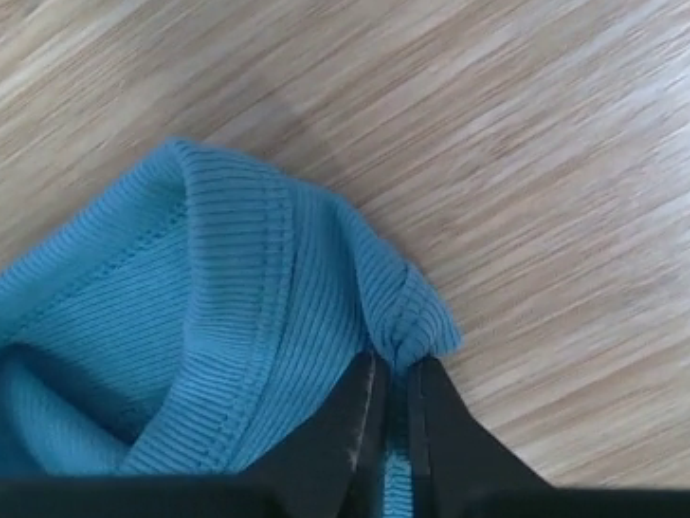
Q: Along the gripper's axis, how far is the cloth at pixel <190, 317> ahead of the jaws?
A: 6 millimeters forward.
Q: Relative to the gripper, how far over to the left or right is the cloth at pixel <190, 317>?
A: 40 millimeters left to line up with the cloth at pixel <190, 317>.
